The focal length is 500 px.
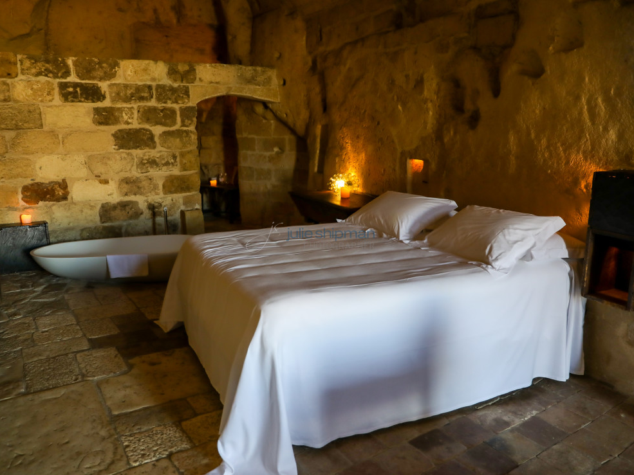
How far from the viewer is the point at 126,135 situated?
473 centimetres

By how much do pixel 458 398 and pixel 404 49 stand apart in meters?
2.79

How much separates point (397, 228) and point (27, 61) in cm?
345

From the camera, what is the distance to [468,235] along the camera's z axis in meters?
2.63

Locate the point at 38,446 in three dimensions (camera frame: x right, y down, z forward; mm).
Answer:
(-1118, 839, 1993)

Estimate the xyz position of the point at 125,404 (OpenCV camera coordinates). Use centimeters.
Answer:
(-88, 77, 229)

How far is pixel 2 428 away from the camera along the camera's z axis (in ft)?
6.92

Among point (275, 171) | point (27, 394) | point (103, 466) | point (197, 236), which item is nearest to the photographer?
point (103, 466)

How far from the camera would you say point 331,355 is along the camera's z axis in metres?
1.95

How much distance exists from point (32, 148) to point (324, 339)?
12.1 ft

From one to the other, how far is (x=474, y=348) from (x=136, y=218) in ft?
12.4

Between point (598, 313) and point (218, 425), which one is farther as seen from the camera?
point (598, 313)

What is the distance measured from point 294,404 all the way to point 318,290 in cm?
44

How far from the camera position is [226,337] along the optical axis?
2.15 m

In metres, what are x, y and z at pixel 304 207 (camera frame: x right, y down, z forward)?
(-0.13, -0.30, 5.02)

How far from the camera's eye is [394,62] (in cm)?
407

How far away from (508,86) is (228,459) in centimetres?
263

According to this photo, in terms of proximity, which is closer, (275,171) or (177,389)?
(177,389)

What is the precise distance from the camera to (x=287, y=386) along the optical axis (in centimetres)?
188

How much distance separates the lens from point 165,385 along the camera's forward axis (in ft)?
8.10

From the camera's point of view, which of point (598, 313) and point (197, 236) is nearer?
point (598, 313)

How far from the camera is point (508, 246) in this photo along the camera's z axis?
2386 millimetres

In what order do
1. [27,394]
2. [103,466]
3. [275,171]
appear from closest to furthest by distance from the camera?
1. [103,466]
2. [27,394]
3. [275,171]
